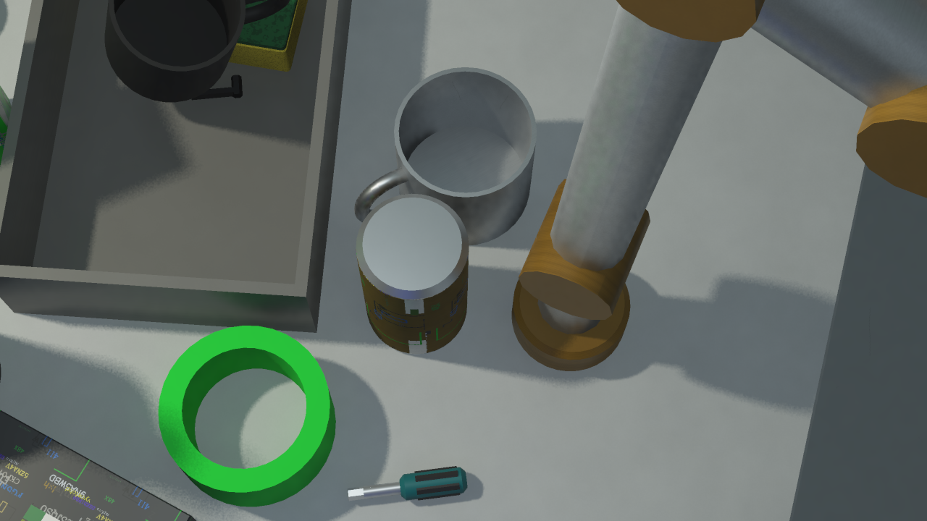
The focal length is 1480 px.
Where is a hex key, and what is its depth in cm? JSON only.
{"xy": [224, 91], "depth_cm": 101.6}
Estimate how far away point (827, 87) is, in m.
1.03
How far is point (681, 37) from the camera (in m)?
0.53
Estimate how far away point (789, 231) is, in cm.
99.4
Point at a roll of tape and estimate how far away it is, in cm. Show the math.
Location: (221, 364)
Edges: (207, 335), (288, 497)
Span in pixels = √((288 − 207)² + (497 − 335)²) = 181 px
Real span ≈ 11.2 cm
Distance from the camera = focal length × real span / span in pixels = 1480 × 11.2 / 181 = 91.6 cm
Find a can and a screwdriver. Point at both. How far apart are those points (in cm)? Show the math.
Can: pixel (414, 272), depth ≈ 85.3 cm
Screwdriver: pixel (417, 485), depth ≈ 91.7 cm
Difference across the image ≈ 13.3 cm
Depth difference = 91.7 − 85.3 = 6.4 cm
Straight-line distance = √(difference across the image² + depth difference²) = √(13.3² + 6.4²) = 14.8 cm
